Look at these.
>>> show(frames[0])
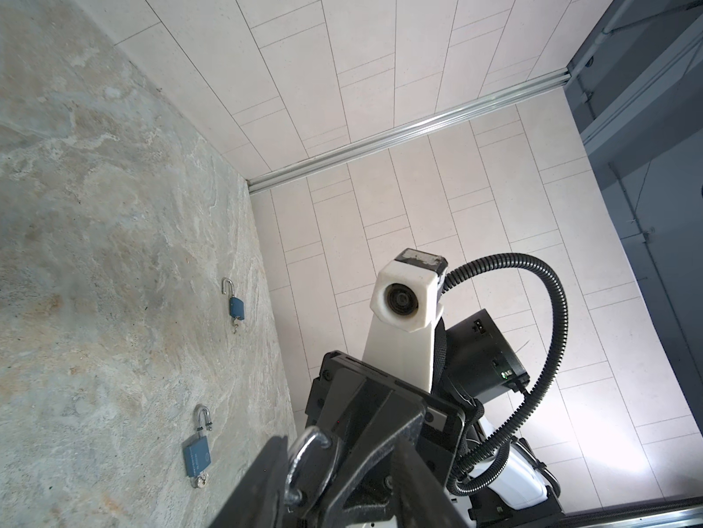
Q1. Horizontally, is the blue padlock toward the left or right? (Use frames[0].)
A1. Left.

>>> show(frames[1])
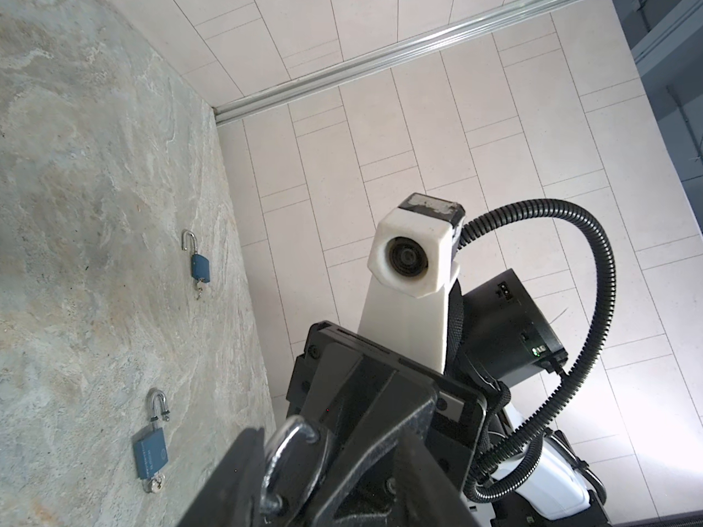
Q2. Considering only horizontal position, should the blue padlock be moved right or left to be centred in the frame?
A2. Right.

